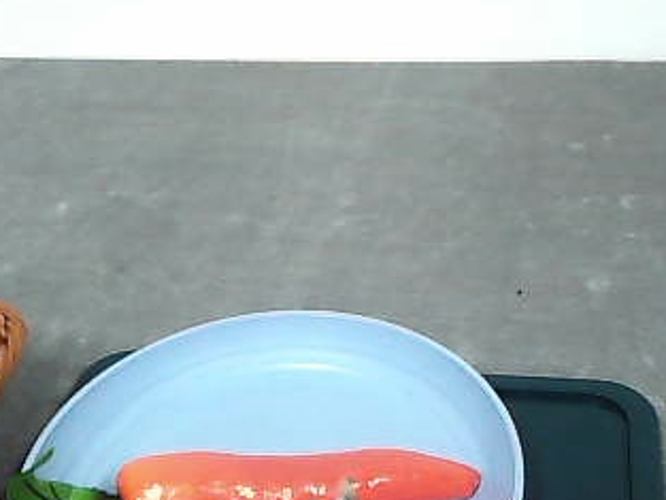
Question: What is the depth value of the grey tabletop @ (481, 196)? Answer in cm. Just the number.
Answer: 58.2

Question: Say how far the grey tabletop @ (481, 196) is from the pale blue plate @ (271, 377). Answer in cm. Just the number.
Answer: 20.6

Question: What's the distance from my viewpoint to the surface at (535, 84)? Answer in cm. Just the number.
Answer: 70.2

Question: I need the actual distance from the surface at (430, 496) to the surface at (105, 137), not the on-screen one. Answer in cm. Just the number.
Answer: 42.1

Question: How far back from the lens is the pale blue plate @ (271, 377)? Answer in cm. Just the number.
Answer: 44.0

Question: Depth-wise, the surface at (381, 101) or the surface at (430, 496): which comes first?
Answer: surface at (430, 496)

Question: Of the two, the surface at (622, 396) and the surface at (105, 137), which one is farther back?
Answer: surface at (105, 137)

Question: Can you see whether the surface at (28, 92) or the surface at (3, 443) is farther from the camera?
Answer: surface at (28, 92)

